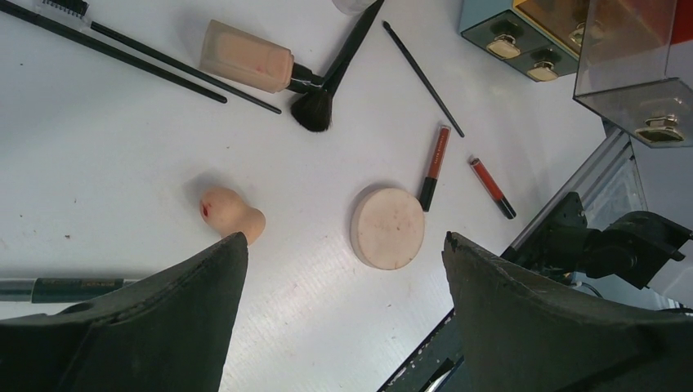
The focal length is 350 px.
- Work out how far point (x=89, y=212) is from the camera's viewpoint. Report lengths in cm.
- roughly 25.2 cm
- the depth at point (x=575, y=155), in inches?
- roughly 22.2 in
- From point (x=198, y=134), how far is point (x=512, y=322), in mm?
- roughly 271 mm
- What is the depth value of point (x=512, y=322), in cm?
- roughly 8.6 cm
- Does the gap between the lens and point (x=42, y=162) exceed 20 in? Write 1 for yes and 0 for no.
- 0
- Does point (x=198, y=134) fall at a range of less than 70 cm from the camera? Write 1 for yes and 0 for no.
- 1
